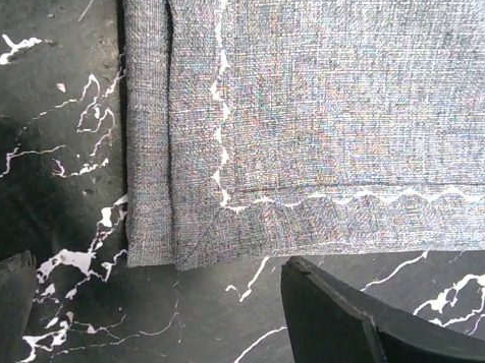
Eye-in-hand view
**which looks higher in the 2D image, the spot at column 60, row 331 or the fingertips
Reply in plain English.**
The fingertips are higher in the 2D image.

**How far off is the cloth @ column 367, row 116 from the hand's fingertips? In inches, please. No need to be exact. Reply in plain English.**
About 4 inches straight-line.

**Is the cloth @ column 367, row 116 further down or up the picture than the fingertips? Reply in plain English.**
In the picture, the cloth @ column 367, row 116 appears further up.

